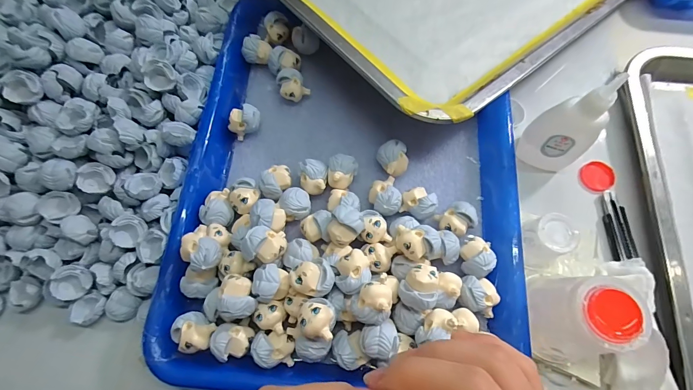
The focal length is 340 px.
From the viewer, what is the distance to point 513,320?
222 mm

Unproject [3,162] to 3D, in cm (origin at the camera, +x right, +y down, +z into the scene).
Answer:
(-24.9, -2.4, 24.4)

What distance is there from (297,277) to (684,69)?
386mm

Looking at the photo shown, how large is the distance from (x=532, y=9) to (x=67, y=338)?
1.558ft

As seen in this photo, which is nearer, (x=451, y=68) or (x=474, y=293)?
(x=474, y=293)

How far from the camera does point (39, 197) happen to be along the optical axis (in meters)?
0.250

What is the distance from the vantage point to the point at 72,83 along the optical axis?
268 mm

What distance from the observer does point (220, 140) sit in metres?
0.282

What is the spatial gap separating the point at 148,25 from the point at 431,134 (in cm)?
26.0

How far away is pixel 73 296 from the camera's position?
242 millimetres

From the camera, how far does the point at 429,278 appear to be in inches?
8.25

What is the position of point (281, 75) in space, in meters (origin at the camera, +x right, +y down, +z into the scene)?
(-0.056, -0.102, 0.288)

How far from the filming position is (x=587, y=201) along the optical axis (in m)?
0.275

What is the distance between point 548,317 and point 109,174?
0.332m

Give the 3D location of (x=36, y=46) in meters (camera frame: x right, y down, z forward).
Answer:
(-0.236, -0.113, 0.256)

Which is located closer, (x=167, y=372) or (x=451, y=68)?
(x=167, y=372)

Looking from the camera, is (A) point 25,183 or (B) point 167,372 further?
(A) point 25,183

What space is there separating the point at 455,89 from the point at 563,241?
133 mm

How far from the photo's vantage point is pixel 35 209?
246 mm

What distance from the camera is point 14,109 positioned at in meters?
0.272

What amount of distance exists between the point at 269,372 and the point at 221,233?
10.0 cm
